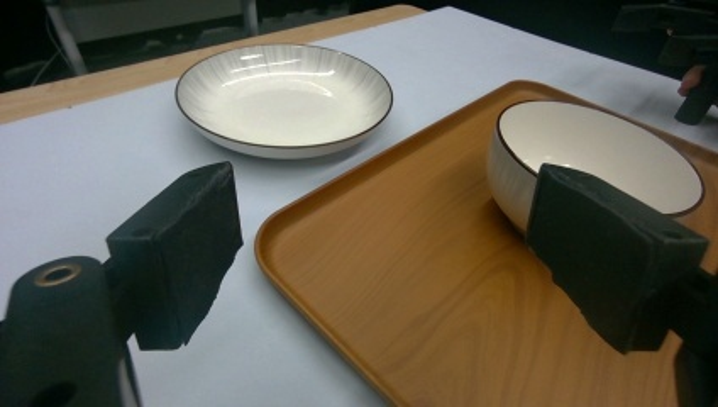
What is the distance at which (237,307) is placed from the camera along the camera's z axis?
192 millimetres

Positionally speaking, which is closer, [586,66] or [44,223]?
[44,223]

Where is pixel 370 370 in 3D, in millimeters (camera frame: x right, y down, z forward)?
(6, 79, 172)

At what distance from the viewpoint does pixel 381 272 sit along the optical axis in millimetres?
216

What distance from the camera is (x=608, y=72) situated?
491 mm

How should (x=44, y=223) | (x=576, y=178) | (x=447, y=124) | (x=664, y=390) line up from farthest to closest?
(x=447, y=124) → (x=44, y=223) → (x=664, y=390) → (x=576, y=178)

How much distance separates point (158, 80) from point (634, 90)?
22.44 inches

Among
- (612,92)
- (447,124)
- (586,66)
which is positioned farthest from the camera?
(586,66)

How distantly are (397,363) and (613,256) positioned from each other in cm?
12.7

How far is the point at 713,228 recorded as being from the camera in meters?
0.273

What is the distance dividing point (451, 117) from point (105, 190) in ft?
0.923

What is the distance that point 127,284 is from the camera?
0.063 meters

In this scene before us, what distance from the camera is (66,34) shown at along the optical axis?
1.271 metres

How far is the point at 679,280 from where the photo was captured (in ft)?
0.217

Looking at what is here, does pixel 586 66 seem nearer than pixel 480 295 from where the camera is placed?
No

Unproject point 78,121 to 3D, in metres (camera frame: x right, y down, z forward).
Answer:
(-0.232, -0.068, 0.302)

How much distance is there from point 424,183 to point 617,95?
0.331 metres

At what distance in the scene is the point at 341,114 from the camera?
0.338m

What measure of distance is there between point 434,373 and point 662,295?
127mm

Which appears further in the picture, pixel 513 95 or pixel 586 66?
pixel 586 66

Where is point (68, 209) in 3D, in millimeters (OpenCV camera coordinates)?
(-183, 4, 230)

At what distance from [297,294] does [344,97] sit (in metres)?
0.221

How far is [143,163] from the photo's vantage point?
27.0 centimetres
